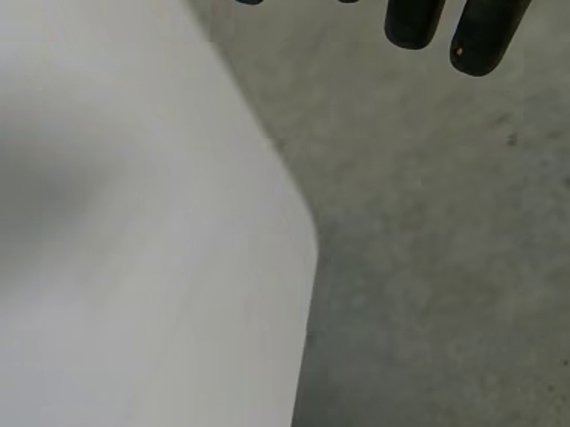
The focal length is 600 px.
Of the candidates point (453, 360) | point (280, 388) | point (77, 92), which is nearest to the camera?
point (77, 92)

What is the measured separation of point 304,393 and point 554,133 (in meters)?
0.450

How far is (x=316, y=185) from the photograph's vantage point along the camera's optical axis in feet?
2.131

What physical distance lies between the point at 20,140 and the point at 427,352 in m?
0.591

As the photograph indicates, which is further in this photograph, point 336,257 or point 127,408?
point 336,257

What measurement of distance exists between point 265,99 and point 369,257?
0.705 ft

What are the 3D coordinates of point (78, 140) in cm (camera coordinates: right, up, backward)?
(-10.9, 3.9, -30.4)

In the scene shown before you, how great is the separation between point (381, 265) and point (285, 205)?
162 mm

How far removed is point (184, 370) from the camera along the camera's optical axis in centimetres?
31.6

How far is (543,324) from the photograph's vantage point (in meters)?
0.687

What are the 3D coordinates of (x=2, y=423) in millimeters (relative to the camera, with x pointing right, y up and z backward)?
(-99, -73, -199)

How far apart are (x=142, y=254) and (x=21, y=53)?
12.2cm

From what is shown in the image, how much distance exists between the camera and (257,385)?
0.393m

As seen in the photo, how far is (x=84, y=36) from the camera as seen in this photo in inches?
14.03

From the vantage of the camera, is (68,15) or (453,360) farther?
(453,360)

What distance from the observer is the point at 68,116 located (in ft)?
0.996

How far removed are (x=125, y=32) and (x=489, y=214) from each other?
0.414 meters

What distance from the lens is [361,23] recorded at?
1.847 feet

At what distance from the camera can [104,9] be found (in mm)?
399

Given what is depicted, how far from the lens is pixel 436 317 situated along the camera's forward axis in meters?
0.708

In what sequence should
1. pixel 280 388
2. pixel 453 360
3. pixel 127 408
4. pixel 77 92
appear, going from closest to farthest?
pixel 127 408 < pixel 77 92 < pixel 280 388 < pixel 453 360

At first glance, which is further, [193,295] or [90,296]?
[193,295]

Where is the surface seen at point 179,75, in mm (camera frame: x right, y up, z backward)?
(-85, 111, -470)
